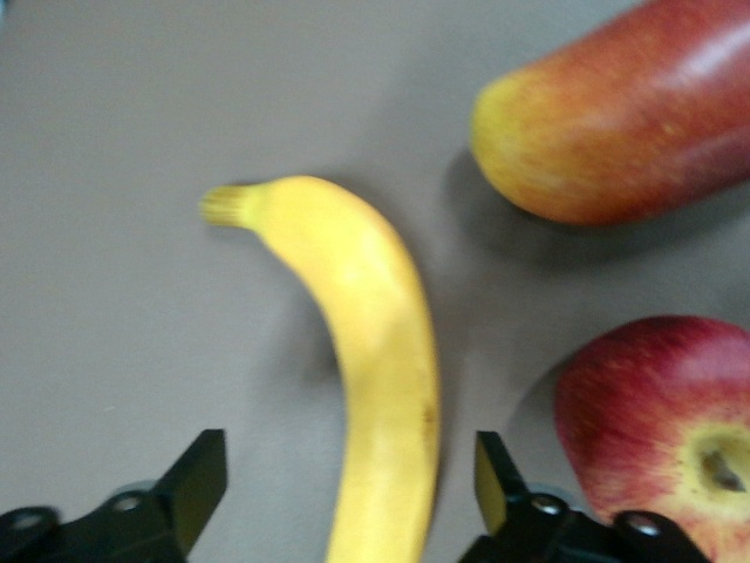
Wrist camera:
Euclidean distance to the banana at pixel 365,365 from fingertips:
1.4 in
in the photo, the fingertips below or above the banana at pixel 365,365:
below
